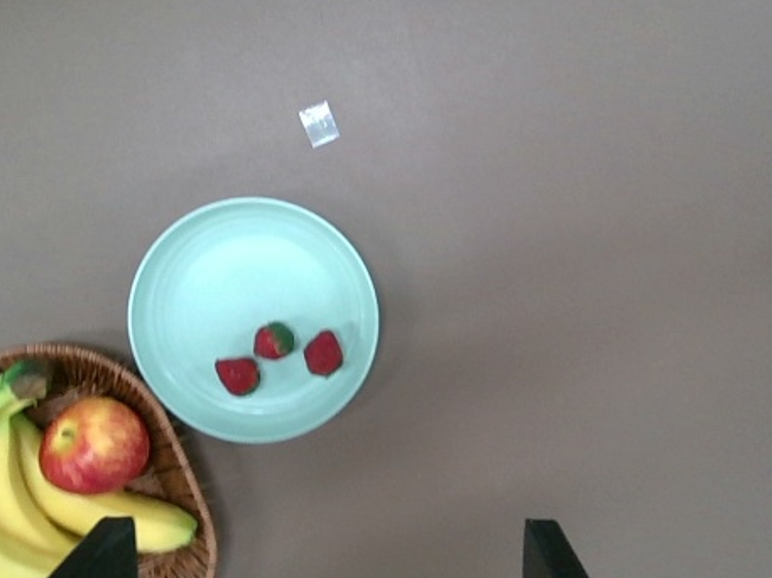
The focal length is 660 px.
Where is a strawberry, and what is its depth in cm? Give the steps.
Position in the image: (325, 350)
Edge pixels: (314, 336), (332, 373)
Size in pixels = sqrt((332 - 314)**2 + (373 - 336)**2) = 41 px
True size ~ 3.2 cm
Distance from the camera = focal length * true size / size in pixels = 660 * 3.2 / 41 = 51.5 cm
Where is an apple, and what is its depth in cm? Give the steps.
Position in the image: (95, 447)
Edge pixels: (41, 444), (149, 444)
Size in pixels = 149 - 41 = 108 px
True size ~ 7.8 cm
Distance from the camera = focal length * true size / size in pixels = 660 * 7.8 / 108 = 47.7 cm
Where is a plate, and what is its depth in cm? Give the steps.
Position in the image: (245, 262)
Edge pixels: (129, 320), (377, 320)
Size in pixels = 377 - 129 = 248 px
True size ~ 19.7 cm
Distance from the camera = focal length * true size / size in pixels = 660 * 19.7 / 248 = 52.4 cm
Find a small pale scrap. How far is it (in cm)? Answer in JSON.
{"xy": [318, 119], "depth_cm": 52.3}
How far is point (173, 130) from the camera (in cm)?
52.0
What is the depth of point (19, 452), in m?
0.501
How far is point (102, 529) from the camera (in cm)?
14.1
